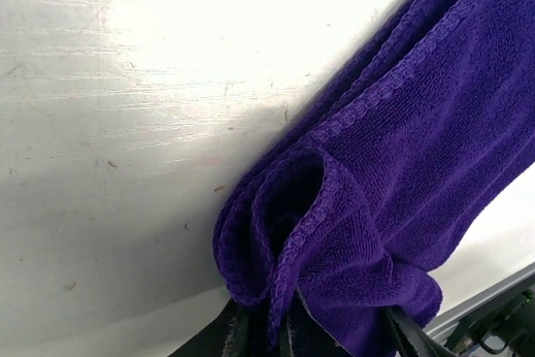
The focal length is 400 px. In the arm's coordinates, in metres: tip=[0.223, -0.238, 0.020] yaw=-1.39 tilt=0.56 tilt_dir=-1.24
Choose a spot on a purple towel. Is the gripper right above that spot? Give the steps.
Purple towel: at (494, 61)
Going straight down, the gripper lands at: (255, 264)
Error right in the image ≈ 0.097 m
Error up in the image ≈ 0.063 m
Image right, in the arm's axes = (cos(yaw), sin(yaw)) = (cos(-1.39), sin(-1.39)) = (0.180, -0.984)
Image up, in the arm's axes = (-sin(yaw), cos(yaw)) = (0.984, 0.180)
Move = error right × image right + error up × image up = 0.097 × (0.180, -0.984) + 0.063 × (0.984, 0.180) = (0.079, -0.084) m
Goal = tip + move = (0.223, -0.238) + (0.079, -0.084) = (0.302, -0.322) m
Length of the move = √(0.079² + (-0.084)²) = 0.115 m
Lined up (within 0.02 m)? 0.115 ≥ 0.02, so no
